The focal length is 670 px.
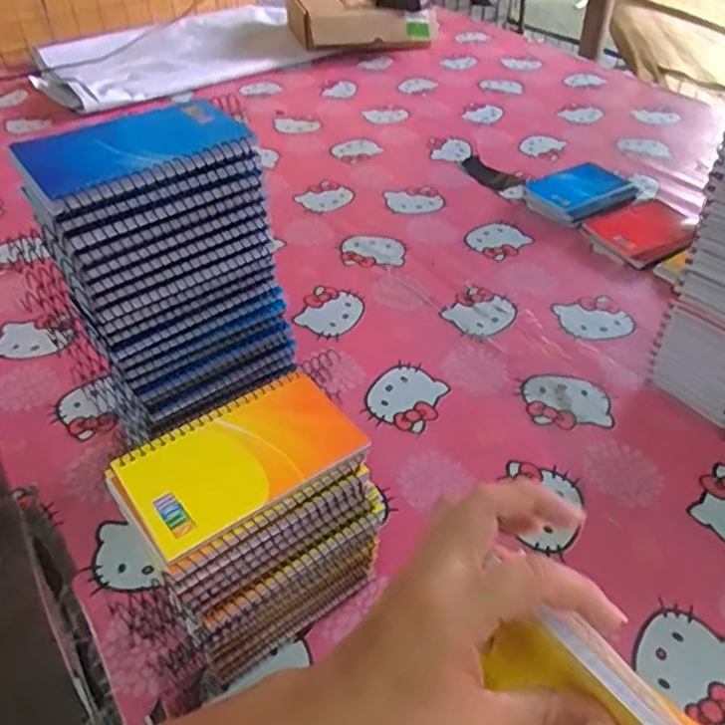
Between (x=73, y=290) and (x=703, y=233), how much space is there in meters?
0.482

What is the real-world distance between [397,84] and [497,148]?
13.55 inches

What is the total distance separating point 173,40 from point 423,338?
935 millimetres

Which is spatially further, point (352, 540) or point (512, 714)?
point (352, 540)

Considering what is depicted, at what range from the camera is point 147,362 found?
18.76 inches

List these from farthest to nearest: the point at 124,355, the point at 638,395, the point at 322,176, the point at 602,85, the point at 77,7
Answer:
the point at 77,7, the point at 602,85, the point at 322,176, the point at 638,395, the point at 124,355

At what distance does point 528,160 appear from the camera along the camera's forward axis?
101.1 centimetres

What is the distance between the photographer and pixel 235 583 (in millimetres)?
390

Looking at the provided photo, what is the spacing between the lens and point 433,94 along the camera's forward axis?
1248 millimetres

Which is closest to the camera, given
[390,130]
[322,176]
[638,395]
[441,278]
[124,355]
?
[124,355]

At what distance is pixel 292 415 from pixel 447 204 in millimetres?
574

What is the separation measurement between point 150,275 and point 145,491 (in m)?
0.137

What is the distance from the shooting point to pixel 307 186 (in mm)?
971

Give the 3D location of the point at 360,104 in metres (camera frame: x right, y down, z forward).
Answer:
(-0.004, -0.463, 1.203)

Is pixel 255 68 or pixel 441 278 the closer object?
pixel 441 278

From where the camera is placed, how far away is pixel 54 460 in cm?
59.4

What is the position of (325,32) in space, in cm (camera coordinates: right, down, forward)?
(-7.3, -64.8, 131.9)

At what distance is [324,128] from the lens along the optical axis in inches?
43.81

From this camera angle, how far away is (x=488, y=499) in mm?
277

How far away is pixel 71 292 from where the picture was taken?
40.8cm

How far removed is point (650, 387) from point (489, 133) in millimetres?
603

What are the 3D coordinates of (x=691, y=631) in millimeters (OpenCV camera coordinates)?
(234, 191, 477)

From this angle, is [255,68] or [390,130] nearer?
[390,130]
